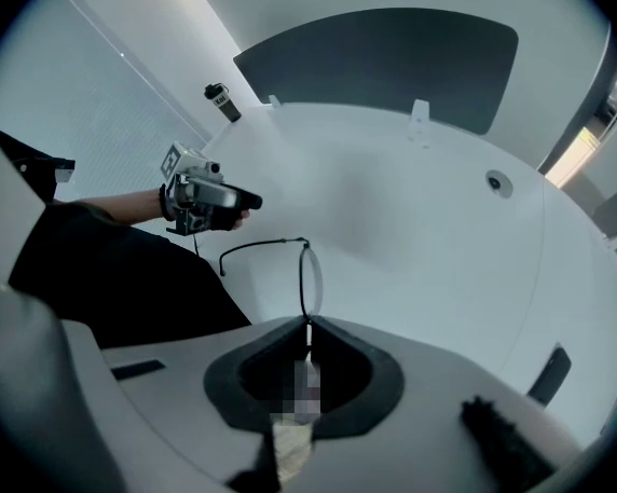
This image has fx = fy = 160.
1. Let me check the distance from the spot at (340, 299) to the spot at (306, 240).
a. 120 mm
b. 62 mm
a.
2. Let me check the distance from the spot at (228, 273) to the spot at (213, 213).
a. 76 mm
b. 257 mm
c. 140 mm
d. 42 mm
c.
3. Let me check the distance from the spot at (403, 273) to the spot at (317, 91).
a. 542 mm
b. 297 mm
a.
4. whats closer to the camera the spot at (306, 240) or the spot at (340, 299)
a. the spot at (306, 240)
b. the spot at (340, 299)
b.
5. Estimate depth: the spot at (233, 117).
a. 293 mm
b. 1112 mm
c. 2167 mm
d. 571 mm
d.
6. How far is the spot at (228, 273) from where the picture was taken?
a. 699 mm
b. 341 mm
b.
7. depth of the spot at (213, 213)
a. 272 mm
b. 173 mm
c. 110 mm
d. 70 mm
a.
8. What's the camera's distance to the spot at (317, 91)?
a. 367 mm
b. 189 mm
a.
